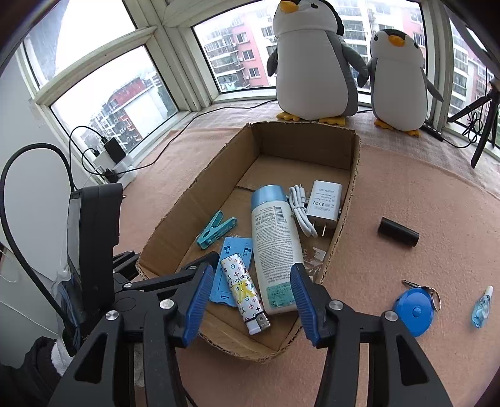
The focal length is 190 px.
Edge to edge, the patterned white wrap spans 1 in.
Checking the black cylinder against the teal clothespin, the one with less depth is the black cylinder.
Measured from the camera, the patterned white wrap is 7 in away.
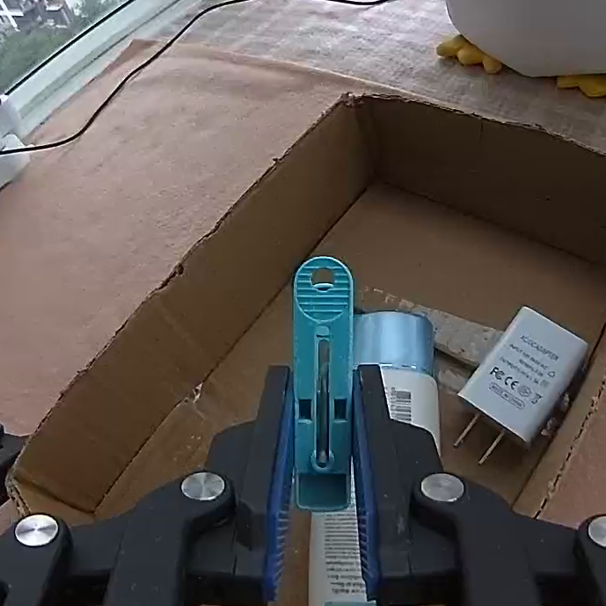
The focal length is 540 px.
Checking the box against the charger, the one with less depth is the charger.
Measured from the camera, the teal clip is 4 in away.
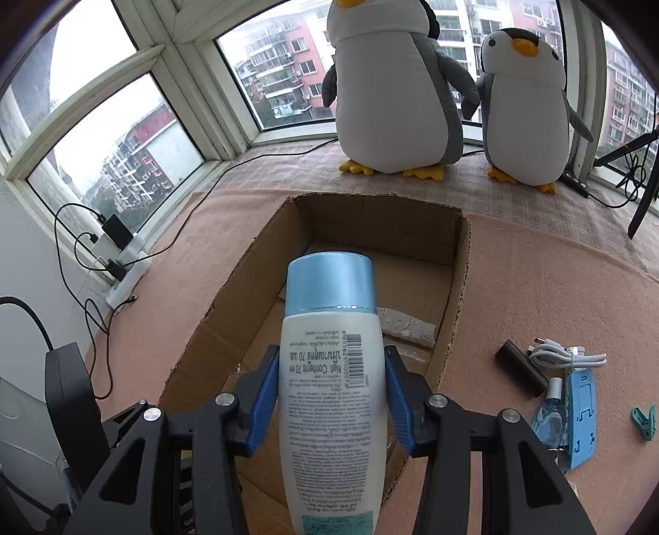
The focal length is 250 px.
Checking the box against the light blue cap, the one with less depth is the light blue cap.
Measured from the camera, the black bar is 5 in away.
